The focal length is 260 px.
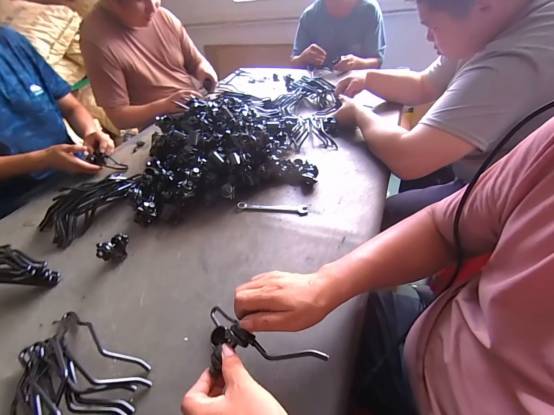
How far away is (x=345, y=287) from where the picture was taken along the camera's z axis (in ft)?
1.135

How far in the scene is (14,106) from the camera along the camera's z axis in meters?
0.774

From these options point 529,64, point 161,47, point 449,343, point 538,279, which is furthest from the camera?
point 161,47

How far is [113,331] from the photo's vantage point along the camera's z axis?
1.413 ft

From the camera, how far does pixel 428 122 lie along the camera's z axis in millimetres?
600

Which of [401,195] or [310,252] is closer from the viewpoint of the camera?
[310,252]

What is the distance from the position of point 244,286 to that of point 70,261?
0.448 meters

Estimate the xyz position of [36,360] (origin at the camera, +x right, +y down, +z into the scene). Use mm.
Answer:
(-360, 229, 387)

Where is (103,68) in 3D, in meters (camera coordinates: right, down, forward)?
(-0.677, -0.545, 1.010)

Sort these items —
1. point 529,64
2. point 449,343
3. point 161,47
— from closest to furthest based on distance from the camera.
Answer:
point 449,343, point 529,64, point 161,47

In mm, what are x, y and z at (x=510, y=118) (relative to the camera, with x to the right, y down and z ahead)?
(486, -186, 539)

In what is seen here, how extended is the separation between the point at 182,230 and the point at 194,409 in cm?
40.2

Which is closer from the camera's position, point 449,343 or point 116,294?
point 449,343

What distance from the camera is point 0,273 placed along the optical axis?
1.580ft

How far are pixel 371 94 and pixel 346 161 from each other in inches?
17.78

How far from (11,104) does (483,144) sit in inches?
49.99

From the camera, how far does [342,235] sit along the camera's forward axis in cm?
52.9

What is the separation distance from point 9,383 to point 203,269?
0.313m

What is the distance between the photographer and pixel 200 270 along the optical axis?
498 mm

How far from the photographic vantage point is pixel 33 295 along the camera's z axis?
0.499 metres

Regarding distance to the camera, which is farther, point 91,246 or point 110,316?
point 91,246

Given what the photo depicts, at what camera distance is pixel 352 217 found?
564mm

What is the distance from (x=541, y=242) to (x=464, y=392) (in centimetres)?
18.1
